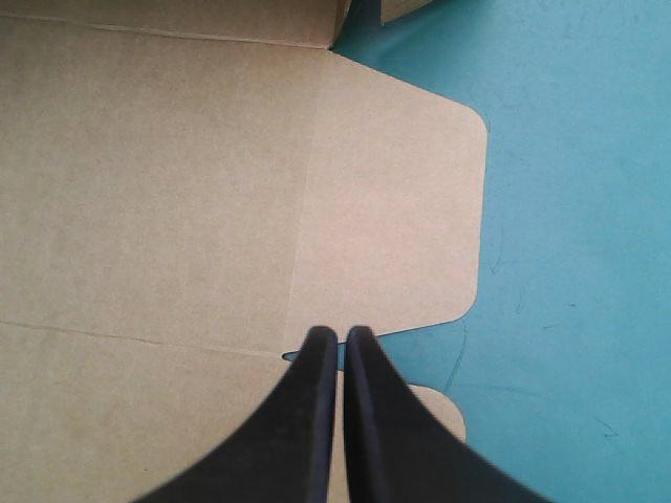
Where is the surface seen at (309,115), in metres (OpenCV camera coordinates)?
(-0.014, -0.066, 0.305)

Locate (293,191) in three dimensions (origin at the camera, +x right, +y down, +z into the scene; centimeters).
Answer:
(-2.3, -2.0, 29.4)

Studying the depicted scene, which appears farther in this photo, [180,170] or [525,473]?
[180,170]

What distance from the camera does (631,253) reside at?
27.9 centimetres

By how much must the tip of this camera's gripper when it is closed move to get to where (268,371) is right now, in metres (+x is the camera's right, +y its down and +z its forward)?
(-0.035, 0.043, 0.149)

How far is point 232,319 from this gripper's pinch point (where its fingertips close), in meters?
0.167

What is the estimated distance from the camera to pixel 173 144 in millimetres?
303

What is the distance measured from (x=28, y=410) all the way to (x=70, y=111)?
0.168 m

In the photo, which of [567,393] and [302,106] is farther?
[302,106]

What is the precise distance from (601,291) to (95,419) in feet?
0.888

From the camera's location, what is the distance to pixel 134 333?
0.278 meters

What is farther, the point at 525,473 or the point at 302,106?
the point at 302,106

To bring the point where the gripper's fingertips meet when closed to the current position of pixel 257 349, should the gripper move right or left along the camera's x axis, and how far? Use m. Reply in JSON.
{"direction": "left", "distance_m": 0.042}

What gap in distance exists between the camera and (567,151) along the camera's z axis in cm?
29.4

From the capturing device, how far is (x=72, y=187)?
298mm

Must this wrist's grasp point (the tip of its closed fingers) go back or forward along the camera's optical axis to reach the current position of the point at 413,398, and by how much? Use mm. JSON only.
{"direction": "back", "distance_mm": 35}

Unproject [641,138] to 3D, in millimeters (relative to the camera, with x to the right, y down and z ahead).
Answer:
(172, -50, 294)

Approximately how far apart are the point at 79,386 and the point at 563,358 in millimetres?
251

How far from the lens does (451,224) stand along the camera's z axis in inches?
11.26

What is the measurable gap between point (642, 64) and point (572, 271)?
13.2cm

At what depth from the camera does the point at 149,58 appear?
31.7 centimetres

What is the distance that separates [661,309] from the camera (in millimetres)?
271

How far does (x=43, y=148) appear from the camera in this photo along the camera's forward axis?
30.4 cm

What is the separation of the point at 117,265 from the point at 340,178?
0.434 ft

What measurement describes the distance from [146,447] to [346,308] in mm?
123
